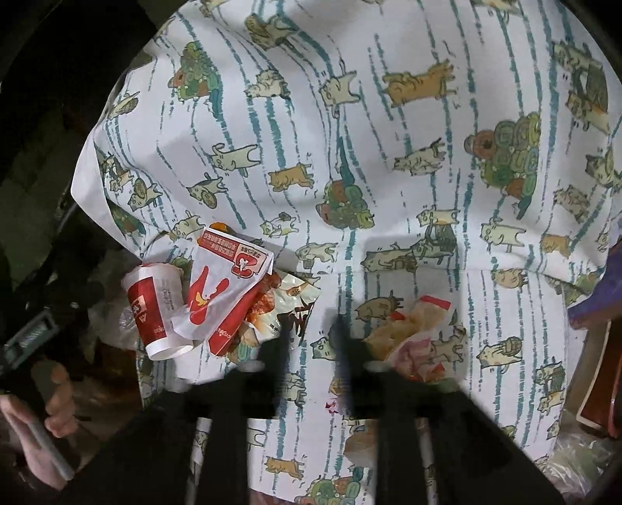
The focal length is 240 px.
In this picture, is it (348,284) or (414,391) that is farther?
(348,284)

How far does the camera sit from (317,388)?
0.207 meters

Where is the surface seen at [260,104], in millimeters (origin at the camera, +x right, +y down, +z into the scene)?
(-44, -138, 178)

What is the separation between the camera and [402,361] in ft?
0.469

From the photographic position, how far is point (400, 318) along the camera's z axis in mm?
205

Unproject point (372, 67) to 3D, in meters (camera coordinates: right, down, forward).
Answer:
(0.034, -0.105, 0.096)

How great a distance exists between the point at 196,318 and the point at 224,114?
19.9 cm

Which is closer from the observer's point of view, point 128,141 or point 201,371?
point 128,141

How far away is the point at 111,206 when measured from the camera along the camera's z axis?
246 mm

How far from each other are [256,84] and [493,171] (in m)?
0.213

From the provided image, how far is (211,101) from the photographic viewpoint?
0.586 ft

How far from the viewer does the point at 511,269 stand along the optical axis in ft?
0.589

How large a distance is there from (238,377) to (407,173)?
175mm

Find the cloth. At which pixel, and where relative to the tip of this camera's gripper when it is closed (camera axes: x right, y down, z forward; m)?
(389,162), offset (0.057, -0.107, 0.029)

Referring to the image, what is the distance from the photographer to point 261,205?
0.834 ft

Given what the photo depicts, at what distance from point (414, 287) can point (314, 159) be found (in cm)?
15.3

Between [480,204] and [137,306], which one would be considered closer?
[480,204]

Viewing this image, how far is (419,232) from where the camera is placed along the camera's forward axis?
213 millimetres
